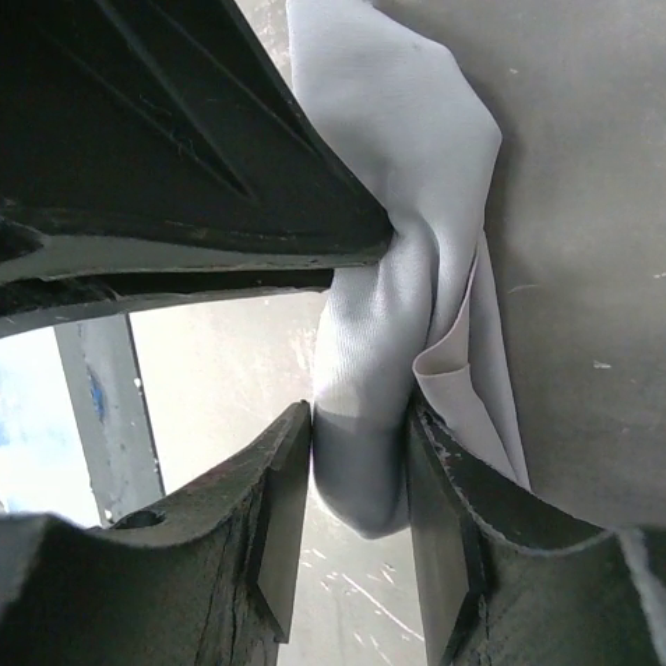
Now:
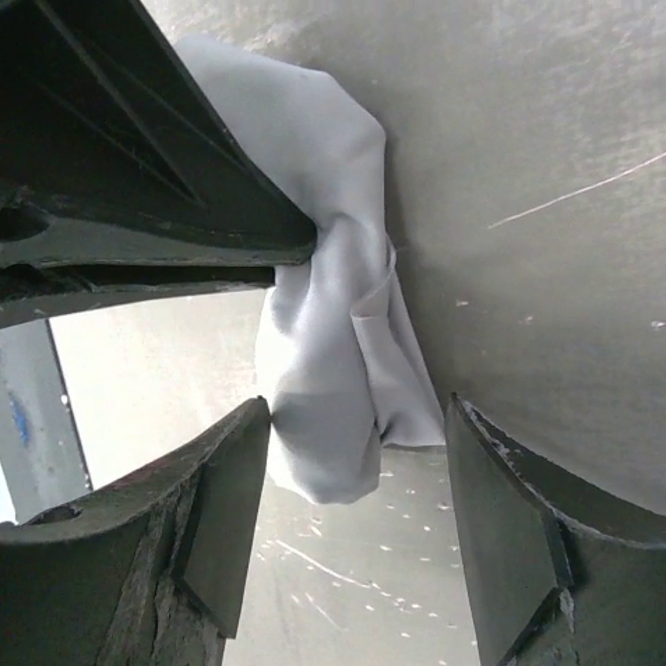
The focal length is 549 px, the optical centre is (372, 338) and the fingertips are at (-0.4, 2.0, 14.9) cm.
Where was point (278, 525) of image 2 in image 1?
[343, 559]
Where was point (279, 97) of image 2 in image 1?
[383, 67]
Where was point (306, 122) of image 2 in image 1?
[408, 103]
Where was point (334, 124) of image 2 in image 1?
[440, 112]
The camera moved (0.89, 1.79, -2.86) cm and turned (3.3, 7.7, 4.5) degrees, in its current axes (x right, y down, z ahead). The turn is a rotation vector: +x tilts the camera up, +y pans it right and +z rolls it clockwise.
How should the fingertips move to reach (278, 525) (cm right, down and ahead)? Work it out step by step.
Same point in image 1: (343, 559)
Lens distortion: small
Corrected for the turn = (343, 559) rotated by (-3.3, -7.7, -4.5) degrees = (286, 605)
Shift in y = 605 - 525 = 80 px
Pixels from centre = 605 - 338 = 267 px
Depth = (focal length * move down - pixels from centre * move ahead) / shift = (549 * 1.79 - 267 * (-2.86)) / 80 = (982.71 - (-763.62)) / 80 = 1746.33 / 80 = 21.8 cm
Right of the camera = (x - centre x) * depth / focal length = (278 - 372) * 21.8 / 549 = -3.7 cm
Down from the camera = (y - centre y) * depth / focal length = (525 - 338) * 21.8 / 549 = 7.4 cm
From the fingertips = (right, down, depth) - fingertips = (-3.7, 7.4, 21.8) - (-0.4, 2.0, 14.9) = (-3.3, 5.4, 6.9) cm
Between the fingers? no
